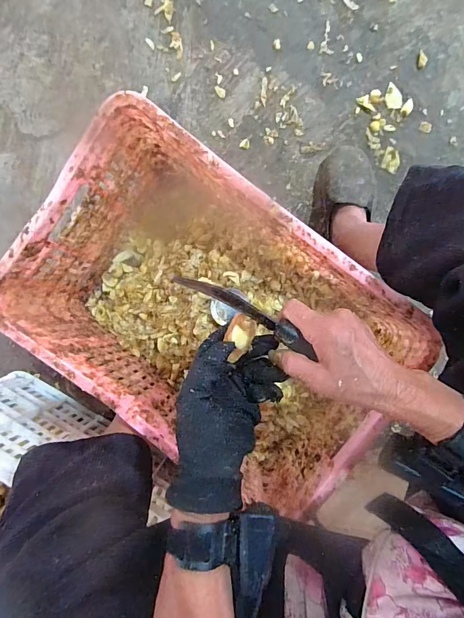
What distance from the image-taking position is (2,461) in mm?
506

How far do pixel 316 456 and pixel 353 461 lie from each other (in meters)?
0.08

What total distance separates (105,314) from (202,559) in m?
0.52

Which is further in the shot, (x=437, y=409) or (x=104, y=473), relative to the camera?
(x=104, y=473)

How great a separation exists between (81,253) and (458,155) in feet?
2.34

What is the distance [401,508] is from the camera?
352mm

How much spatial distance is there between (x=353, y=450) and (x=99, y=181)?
506 mm

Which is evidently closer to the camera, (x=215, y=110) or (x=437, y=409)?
(x=437, y=409)

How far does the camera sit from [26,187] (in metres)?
0.78

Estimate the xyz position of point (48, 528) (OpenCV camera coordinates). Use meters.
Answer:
(-0.175, 0.211, 0.332)

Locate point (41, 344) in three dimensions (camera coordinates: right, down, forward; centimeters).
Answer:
(-25.4, 5.0, 48.1)

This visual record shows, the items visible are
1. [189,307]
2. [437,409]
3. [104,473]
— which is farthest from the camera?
[189,307]

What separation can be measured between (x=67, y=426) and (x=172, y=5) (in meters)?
0.84

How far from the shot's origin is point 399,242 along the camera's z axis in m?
0.46

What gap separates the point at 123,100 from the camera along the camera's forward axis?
18.50 inches

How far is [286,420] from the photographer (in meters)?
0.59

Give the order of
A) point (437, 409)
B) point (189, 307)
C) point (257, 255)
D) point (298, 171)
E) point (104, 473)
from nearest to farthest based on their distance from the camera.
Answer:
point (437, 409) → point (104, 473) → point (257, 255) → point (189, 307) → point (298, 171)

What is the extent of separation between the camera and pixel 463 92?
2.306 ft

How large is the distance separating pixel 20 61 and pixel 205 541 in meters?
0.94

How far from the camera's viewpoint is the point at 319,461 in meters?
0.49

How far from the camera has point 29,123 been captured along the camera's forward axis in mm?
766

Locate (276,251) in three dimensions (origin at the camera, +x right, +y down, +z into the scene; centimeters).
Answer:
(6.9, -8.5, 55.2)

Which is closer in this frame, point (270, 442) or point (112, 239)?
point (270, 442)
